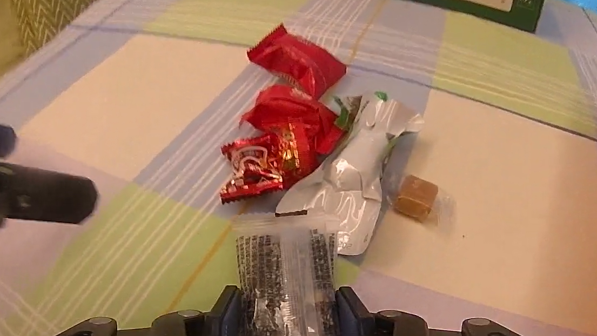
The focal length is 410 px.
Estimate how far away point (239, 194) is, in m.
0.210
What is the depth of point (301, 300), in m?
0.135
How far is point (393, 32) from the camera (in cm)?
35.1
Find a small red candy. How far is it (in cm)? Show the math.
Pixel: (287, 55)
Endpoints: (262, 40), (335, 83)
Apparent span = sqrt((335 - 262)**2 + (83 - 40)**2) = 85 px
Real span ~ 6.3 cm
Distance = focal length * real span / apparent span = 410 * 6.3 / 85 = 30.4 cm
